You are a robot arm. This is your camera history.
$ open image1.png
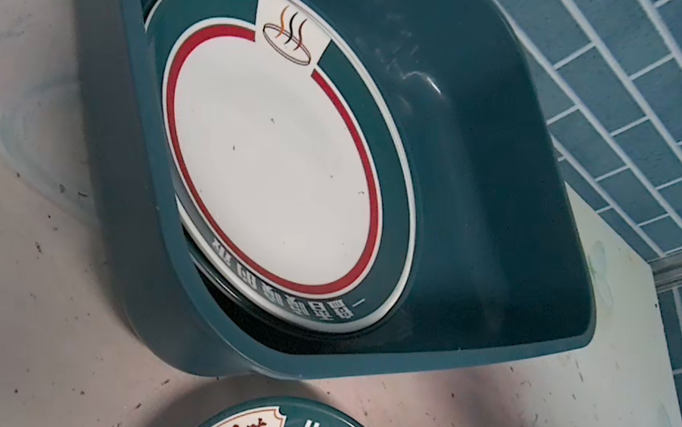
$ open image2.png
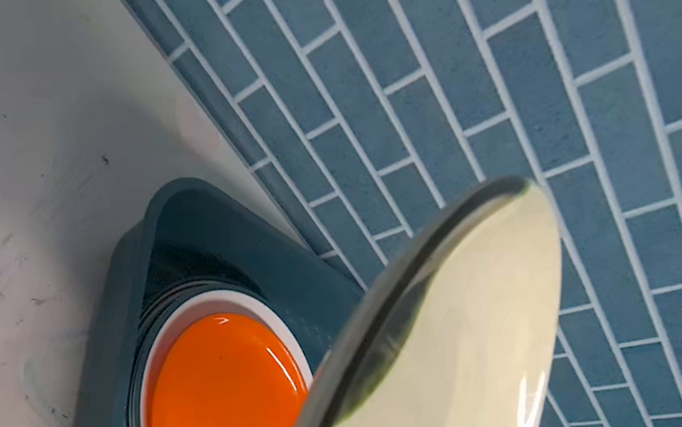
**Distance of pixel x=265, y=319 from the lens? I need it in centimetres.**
Estimated at 40.5 centimetres.

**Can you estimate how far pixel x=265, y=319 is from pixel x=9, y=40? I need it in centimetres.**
I'd say 25.2 centimetres.

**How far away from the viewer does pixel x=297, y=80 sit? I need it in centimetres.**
Roughly 50.8 centimetres from the viewpoint.

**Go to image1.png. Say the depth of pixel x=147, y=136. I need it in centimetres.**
Its depth is about 17.4 centimetres.

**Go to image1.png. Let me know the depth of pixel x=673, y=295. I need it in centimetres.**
Roughly 88.5 centimetres.

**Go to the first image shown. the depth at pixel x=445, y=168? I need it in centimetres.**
Somewhere near 47.6 centimetres.

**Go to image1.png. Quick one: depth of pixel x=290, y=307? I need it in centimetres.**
Pixel x=290, y=307 sits about 24.7 centimetres away.

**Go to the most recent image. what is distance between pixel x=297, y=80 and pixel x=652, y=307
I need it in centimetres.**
Just about 39.2 centimetres.

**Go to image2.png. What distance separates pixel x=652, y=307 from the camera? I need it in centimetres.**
Around 57.6 centimetres.

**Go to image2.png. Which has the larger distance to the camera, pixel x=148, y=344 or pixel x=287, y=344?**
The farther one is pixel x=287, y=344.

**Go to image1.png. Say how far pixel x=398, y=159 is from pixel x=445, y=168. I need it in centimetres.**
Just about 11.7 centimetres.

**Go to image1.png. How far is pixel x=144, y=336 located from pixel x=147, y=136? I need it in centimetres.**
About 7.8 centimetres.

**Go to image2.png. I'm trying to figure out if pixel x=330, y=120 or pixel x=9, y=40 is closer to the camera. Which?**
Pixel x=9, y=40, I think.

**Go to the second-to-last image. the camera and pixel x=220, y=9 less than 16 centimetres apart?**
No.

